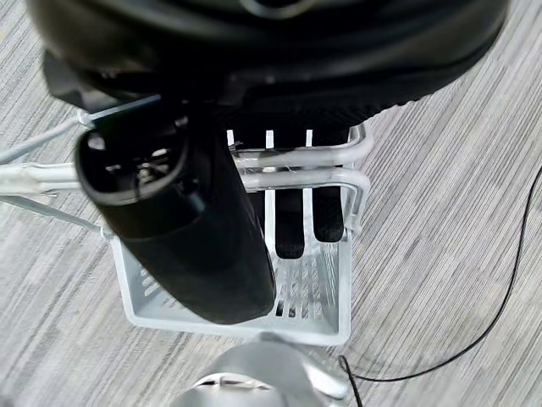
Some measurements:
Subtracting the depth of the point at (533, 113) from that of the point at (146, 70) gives -57.2 cm.
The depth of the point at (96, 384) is 63.3 cm.
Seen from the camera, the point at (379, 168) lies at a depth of 62.8 cm.
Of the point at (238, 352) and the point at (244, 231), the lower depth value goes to the point at (244, 231).
